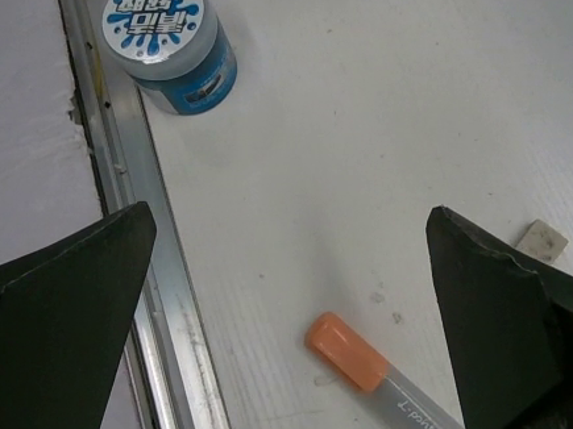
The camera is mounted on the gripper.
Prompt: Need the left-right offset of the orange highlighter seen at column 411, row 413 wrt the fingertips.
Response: It's 58 millimetres to the right.

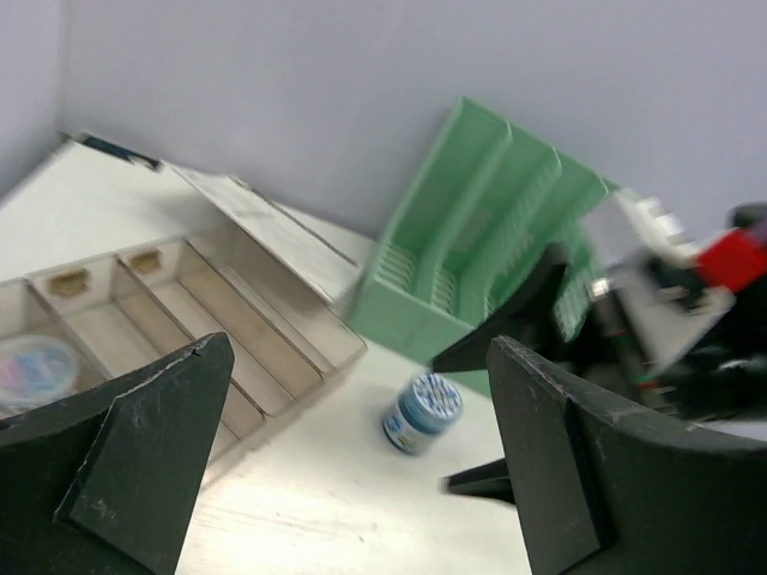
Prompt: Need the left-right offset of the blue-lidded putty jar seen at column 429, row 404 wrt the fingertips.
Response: It's 62 millimetres to the right.

